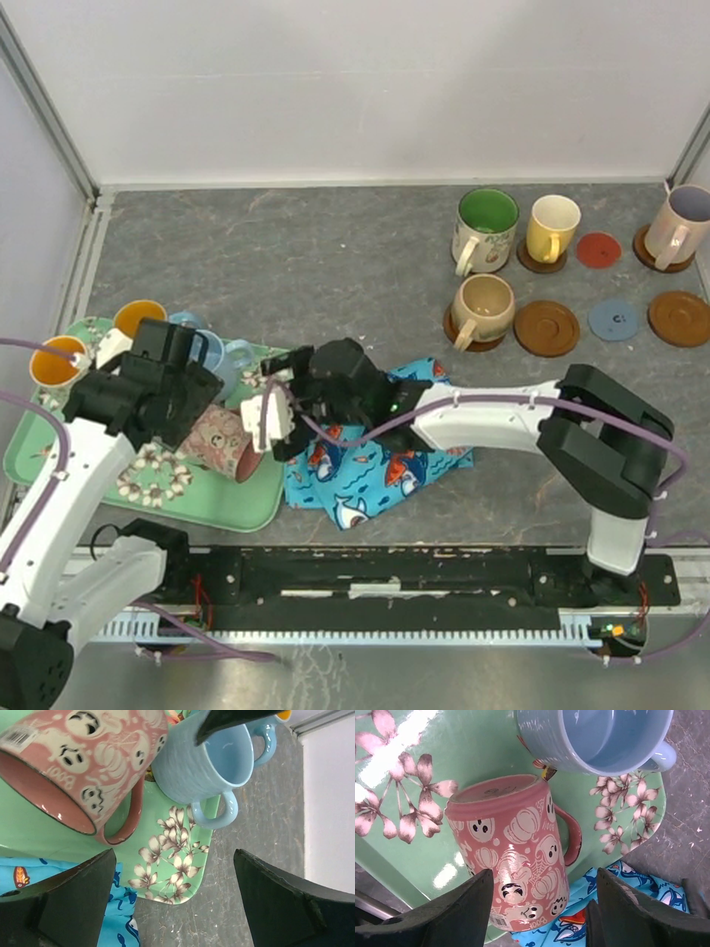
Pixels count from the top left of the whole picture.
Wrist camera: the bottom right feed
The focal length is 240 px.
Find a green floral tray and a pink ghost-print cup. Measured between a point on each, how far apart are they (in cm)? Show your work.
Green floral tray: at (474, 743), depth ≈ 21.3 cm
Pink ghost-print cup: at (514, 848), depth ≈ 17.1 cm
Offset in the image plane ≈ 10.2 cm
Depth offset = 21.3 - 17.1 = 4.2 cm
Total distance = √(offset in the image plane² + depth offset²) = √(10.2² + 4.2²) = 11.0 cm
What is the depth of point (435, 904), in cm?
9.1
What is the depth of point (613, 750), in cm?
21.4
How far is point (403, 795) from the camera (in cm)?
21.1
